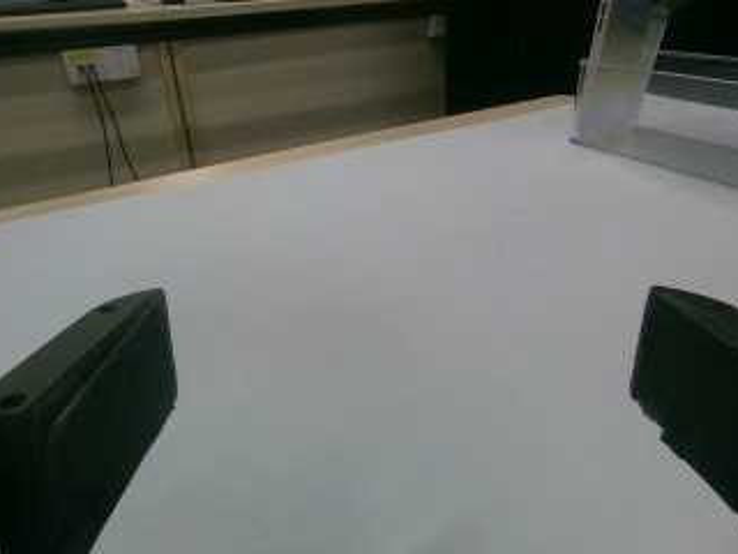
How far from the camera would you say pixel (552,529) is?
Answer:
16.0 cm
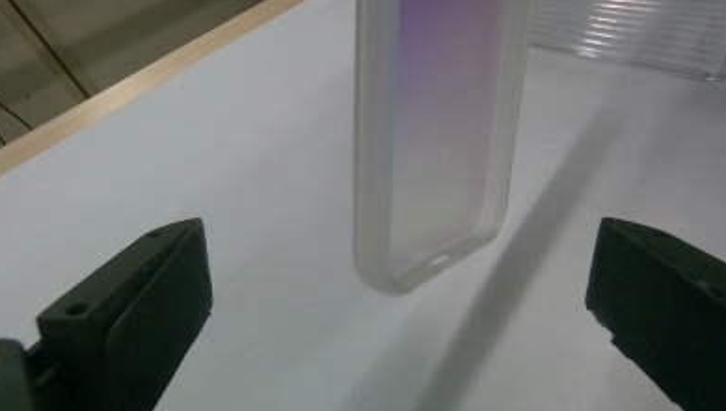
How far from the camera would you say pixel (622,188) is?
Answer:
18.7 cm
